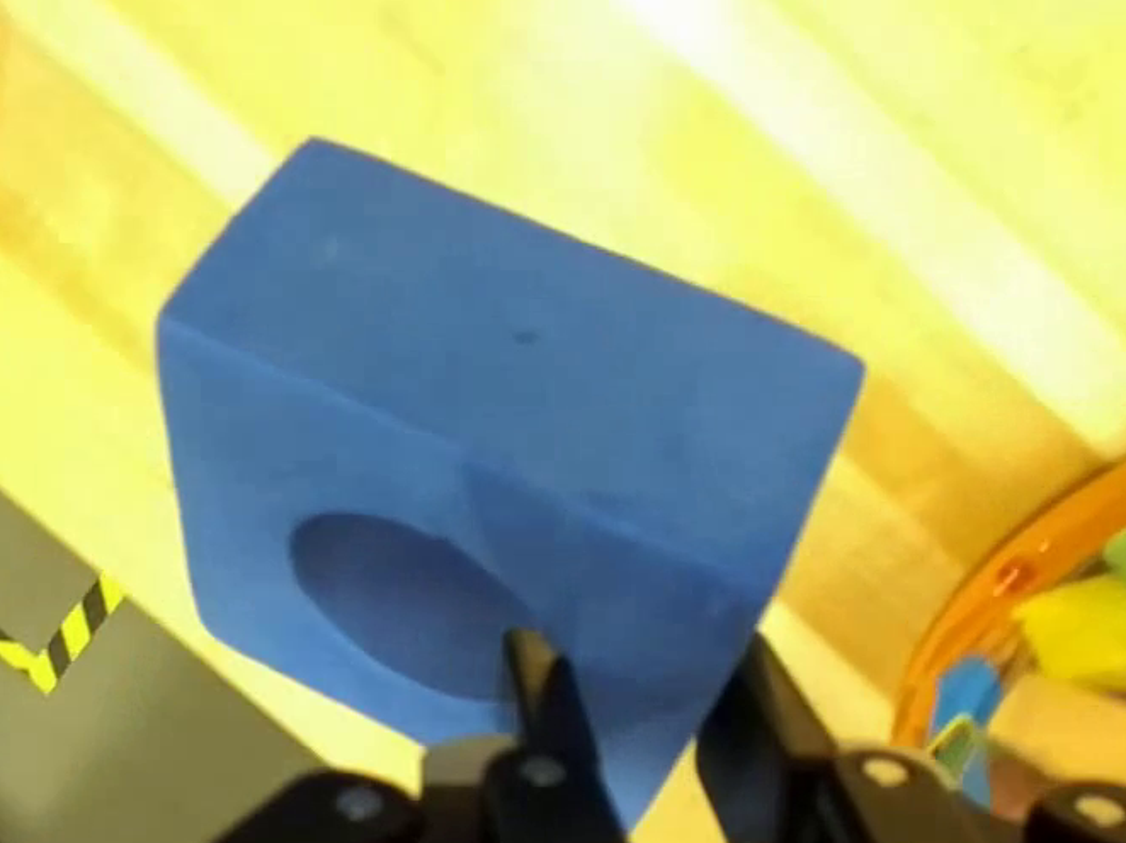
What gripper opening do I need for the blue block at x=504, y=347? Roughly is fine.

8 centimeters

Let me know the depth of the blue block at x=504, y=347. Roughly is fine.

15 centimeters

